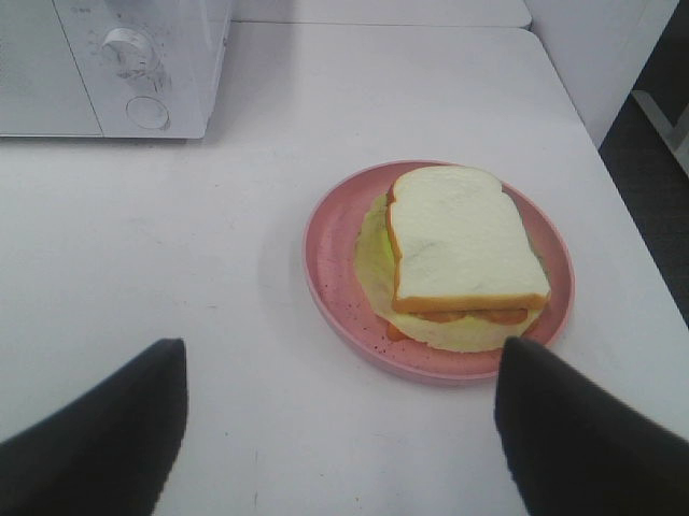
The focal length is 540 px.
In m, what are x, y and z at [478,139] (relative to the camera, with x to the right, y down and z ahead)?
(0.138, -0.101, 0.552)

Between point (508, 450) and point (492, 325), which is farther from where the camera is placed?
point (492, 325)

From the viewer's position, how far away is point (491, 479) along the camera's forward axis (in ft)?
1.115

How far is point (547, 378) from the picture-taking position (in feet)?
0.321

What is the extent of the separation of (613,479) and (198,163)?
0.479 metres

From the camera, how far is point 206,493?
0.329 meters

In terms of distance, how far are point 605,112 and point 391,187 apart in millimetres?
280

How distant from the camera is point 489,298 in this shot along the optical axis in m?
0.370

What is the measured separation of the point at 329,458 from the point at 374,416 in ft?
0.131

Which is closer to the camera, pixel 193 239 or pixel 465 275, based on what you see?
pixel 465 275

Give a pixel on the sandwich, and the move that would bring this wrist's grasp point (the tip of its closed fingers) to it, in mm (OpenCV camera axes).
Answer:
(463,242), offset (88, -28, 276)

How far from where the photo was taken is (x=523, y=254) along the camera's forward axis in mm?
392

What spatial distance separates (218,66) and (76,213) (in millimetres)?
208

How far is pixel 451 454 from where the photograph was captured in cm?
34.9

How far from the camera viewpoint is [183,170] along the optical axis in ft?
1.655

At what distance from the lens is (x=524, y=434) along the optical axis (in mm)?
107

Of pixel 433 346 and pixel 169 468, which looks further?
pixel 433 346

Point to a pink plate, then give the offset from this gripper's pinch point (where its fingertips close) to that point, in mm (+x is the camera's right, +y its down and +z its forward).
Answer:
[328,253], offset (-13, -18, 321)

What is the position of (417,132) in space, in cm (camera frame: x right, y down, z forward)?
(7.5, -10.8, 55.4)
